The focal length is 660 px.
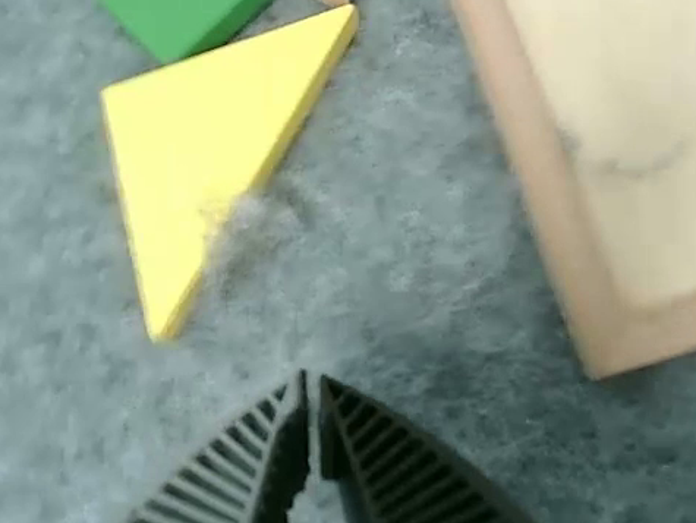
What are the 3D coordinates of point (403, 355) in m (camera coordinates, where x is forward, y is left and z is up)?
(0.149, -0.013, -0.021)

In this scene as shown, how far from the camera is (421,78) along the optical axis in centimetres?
17.0

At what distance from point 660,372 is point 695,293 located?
19 millimetres

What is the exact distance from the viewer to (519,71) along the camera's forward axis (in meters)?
0.154

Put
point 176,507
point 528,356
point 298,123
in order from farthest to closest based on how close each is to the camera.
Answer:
point 298,123 > point 528,356 > point 176,507

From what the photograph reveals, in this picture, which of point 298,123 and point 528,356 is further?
point 298,123

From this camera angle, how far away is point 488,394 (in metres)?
0.144

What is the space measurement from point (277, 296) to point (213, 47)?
0.069 metres

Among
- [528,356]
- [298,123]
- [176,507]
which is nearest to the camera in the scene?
[176,507]

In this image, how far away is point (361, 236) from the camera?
0.160m

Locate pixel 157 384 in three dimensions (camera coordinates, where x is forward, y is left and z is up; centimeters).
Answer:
(15.9, 4.5, -2.9)

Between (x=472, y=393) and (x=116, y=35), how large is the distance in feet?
0.446

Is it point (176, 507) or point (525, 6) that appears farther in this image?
point (525, 6)

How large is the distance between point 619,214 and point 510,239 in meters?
0.025

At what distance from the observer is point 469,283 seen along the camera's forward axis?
0.497ft

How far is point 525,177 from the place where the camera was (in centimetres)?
14.6

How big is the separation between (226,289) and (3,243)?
0.202 ft

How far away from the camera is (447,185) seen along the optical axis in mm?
160

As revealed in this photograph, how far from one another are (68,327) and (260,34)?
90 millimetres

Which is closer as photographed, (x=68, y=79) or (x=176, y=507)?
(x=176, y=507)

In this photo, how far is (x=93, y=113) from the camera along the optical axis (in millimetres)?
183

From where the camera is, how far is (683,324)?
0.135 meters

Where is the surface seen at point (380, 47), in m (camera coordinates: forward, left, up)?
(0.174, -0.008, 0.055)
